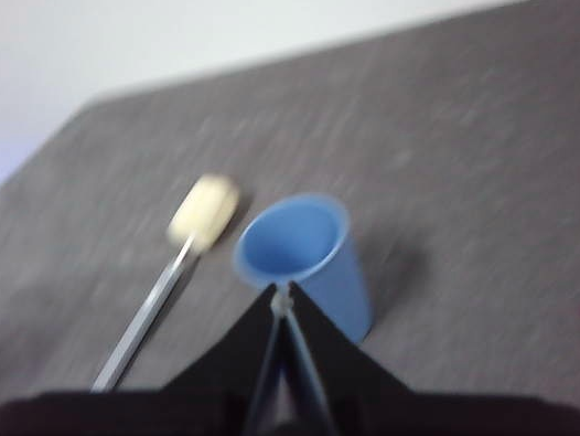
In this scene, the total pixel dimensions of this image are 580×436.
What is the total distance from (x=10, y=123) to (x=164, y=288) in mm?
855

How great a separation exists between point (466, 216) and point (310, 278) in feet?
0.628

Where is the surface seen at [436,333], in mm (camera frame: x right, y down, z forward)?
(109, 86, 377)

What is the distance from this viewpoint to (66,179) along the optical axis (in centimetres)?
81.3

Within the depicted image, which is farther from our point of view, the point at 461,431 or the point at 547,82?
the point at 547,82

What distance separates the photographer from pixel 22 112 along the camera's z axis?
1.101 metres

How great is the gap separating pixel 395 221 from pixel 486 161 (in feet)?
0.350

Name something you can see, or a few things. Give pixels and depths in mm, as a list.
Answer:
- cup (302, 256): 411 mm
- brush (170, 279): 523 mm

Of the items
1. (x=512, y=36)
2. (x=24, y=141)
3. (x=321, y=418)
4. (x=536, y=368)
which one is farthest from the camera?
(x=24, y=141)

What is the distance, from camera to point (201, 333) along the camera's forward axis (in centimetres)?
46.6

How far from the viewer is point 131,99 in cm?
96.9

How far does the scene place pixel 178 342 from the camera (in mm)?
469

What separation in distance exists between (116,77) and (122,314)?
0.618 m

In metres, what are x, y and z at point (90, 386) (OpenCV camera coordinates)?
(-0.186, 0.157, 0.470)

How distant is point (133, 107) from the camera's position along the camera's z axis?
934 millimetres

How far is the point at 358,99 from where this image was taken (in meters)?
0.650

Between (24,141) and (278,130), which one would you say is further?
(24,141)

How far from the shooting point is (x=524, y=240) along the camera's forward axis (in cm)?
40.3
